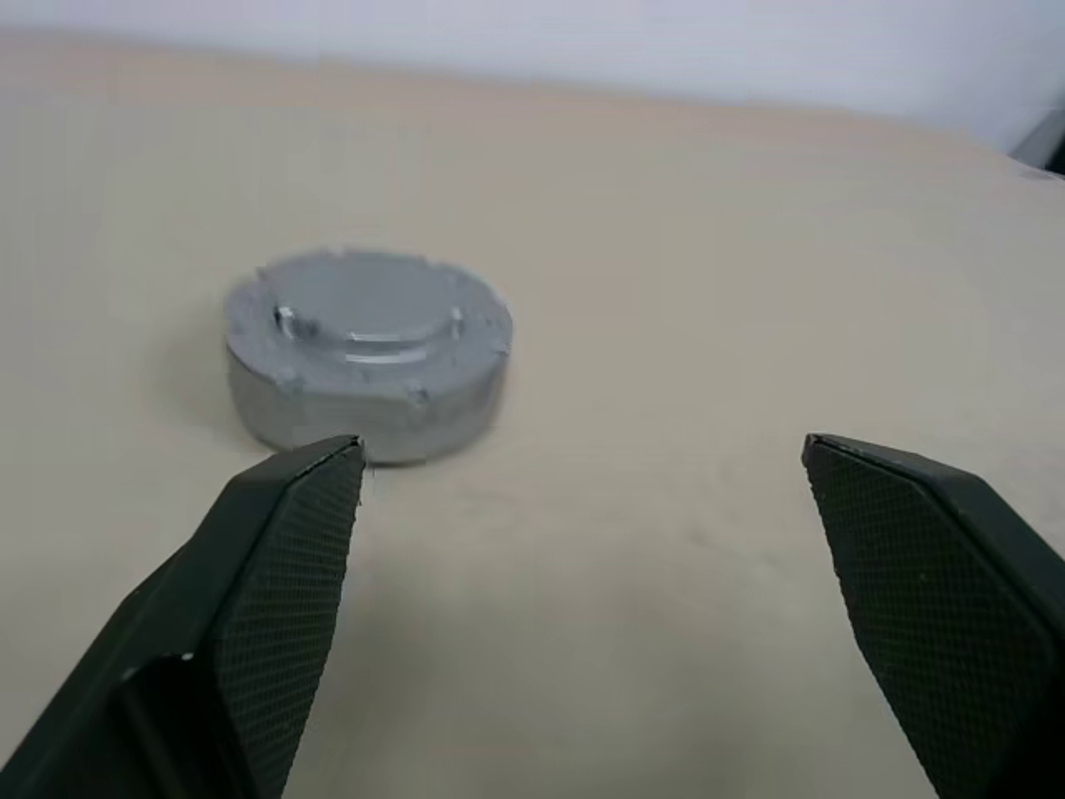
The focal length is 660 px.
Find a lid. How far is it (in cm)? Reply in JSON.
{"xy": [368, 315], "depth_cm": 17.4}
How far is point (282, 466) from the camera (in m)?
0.081
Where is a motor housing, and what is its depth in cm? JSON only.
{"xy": [365, 410], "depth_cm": 16.0}
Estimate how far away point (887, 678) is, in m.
0.080
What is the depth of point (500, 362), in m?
0.181
